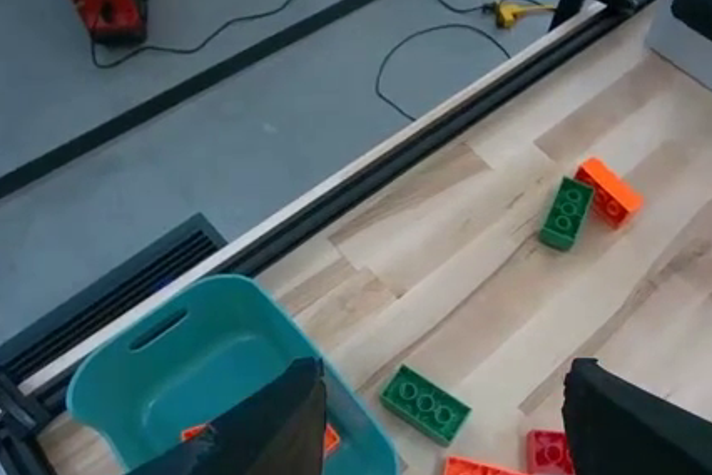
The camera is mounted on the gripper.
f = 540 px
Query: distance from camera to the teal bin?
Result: 43.4 cm
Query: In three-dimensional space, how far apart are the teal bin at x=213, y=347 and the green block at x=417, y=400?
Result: 16.9 cm
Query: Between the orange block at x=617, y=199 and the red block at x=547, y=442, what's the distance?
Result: 22.7 cm
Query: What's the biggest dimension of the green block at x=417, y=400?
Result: 6.2 cm
